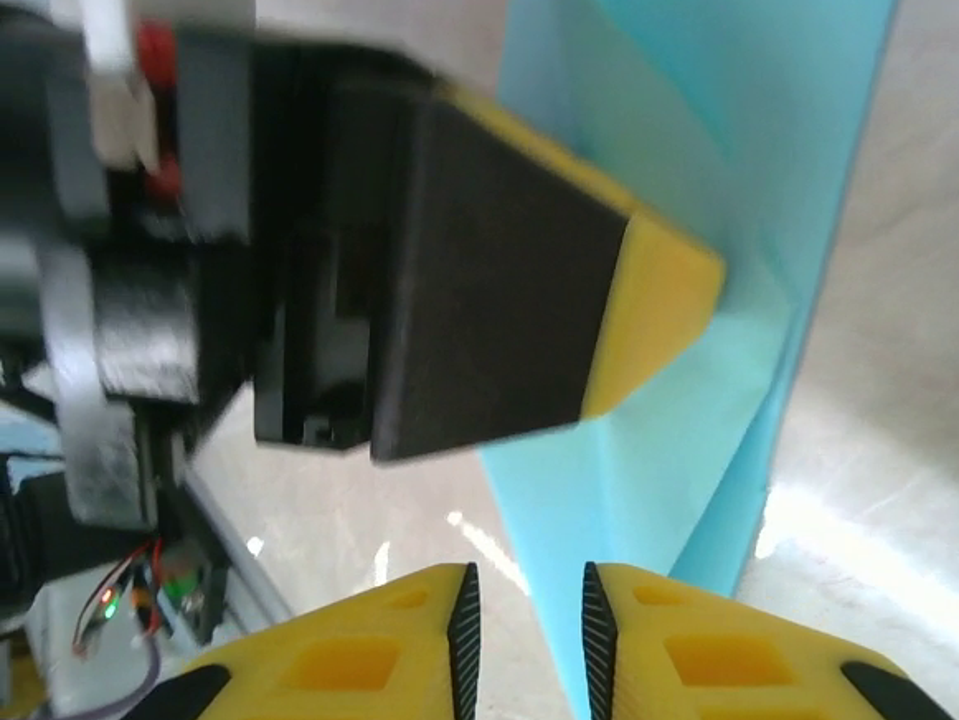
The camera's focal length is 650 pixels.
[INFO] the paper at 710,83 from fingertips, gripper axes (centimetres; use signs: + is right and up and forward): (+4, +6, +7)
